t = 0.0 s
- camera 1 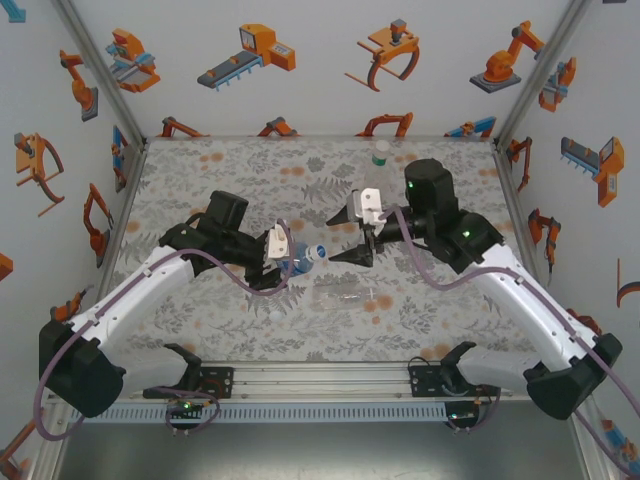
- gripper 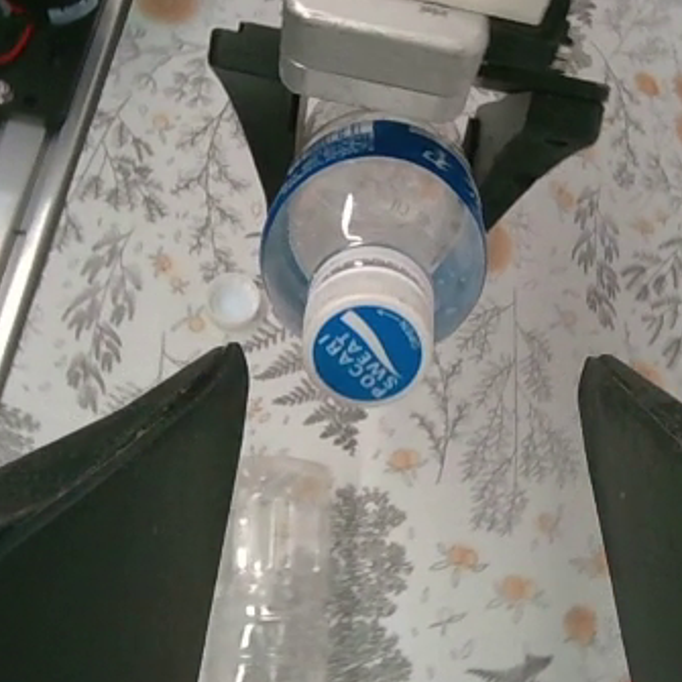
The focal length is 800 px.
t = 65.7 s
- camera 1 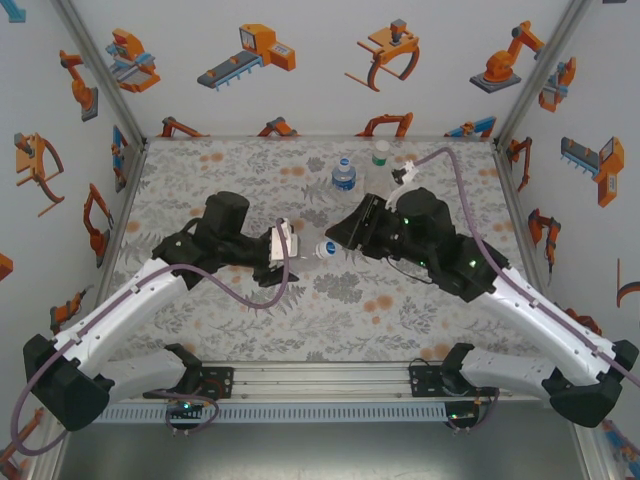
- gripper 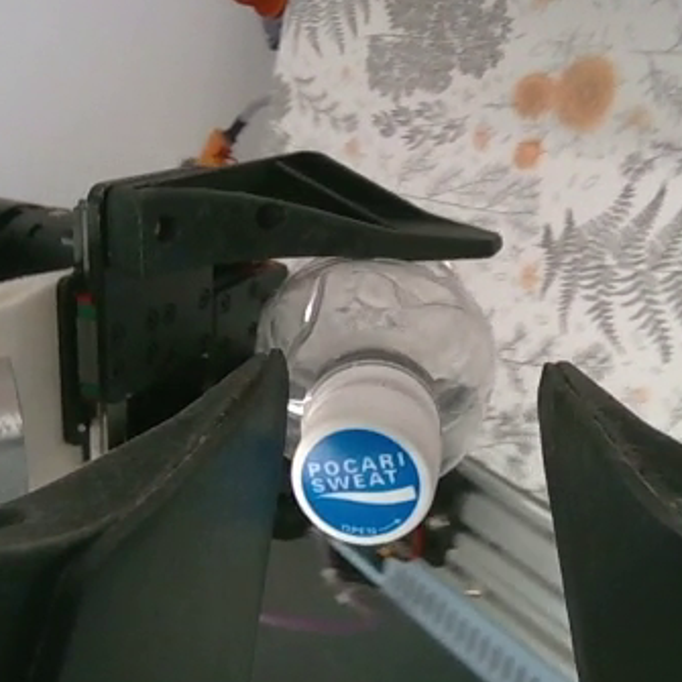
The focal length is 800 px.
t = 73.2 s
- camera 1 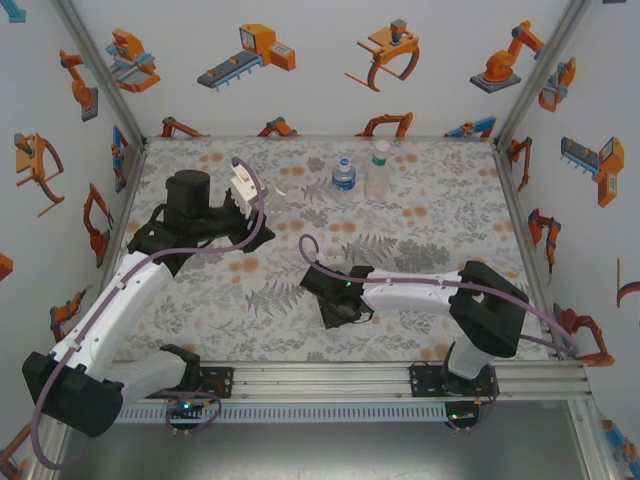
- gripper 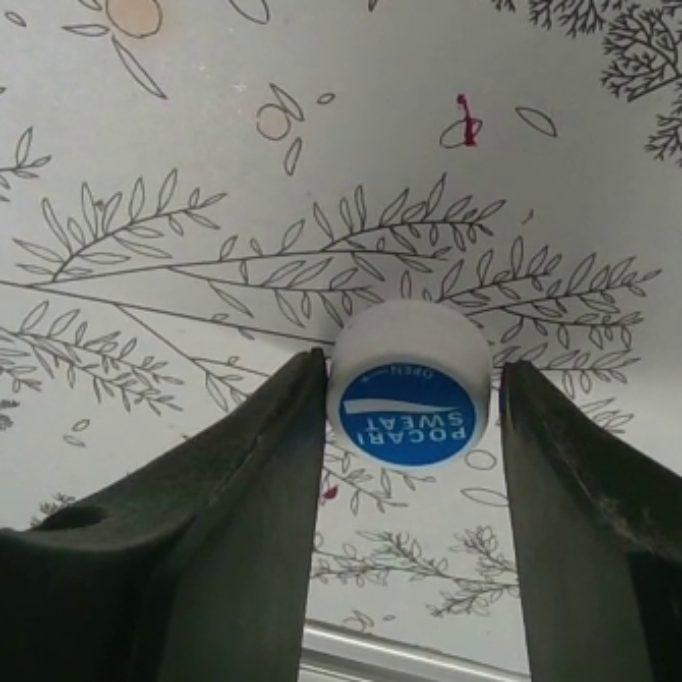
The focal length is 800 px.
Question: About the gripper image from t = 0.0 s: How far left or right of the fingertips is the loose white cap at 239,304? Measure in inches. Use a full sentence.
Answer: The lateral move that lines the hand up with the loose white cap at 239,304 is 4.2 inches left.

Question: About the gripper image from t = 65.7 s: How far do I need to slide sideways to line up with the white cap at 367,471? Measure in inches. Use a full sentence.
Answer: Taken left-right from the claw, the white cap at 367,471 is located 0.3 inches left.

